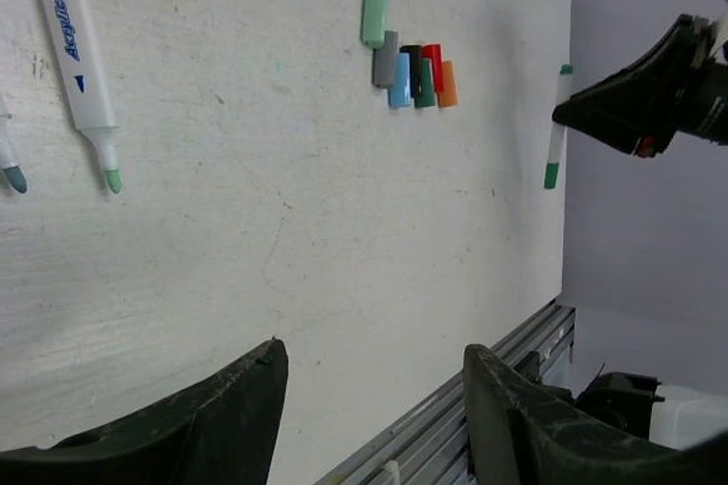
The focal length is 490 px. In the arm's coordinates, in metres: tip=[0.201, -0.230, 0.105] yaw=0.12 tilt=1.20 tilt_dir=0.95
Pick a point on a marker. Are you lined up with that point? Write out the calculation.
Marker: pixel (73, 34)
Spot straight below the gripper: (180, 325)
Offset right in the picture ≈ -0.039 m
Offset up in the picture ≈ 0.095 m
Picture right, in the arm's axes = (cos(yaw), sin(yaw)) = (cos(0.12), sin(0.12)) = (0.993, 0.120)
Picture up, in the arm's axes = (-sin(yaw), cos(yaw)) = (-0.120, 0.993)
Move = offset right × picture right + offset up × picture up = -0.039 × (0.993, 0.120) + 0.095 × (-0.120, 0.993) = (-0.050, 0.090) m
New position = tip + move = (0.201, -0.230) + (-0.050, 0.090) = (0.151, -0.140) m
Distance to move = √((-0.050)² + 0.090²) = 0.103 m
Lined up (within 0.02 m)? 0.103 ≥ 0.02, so no
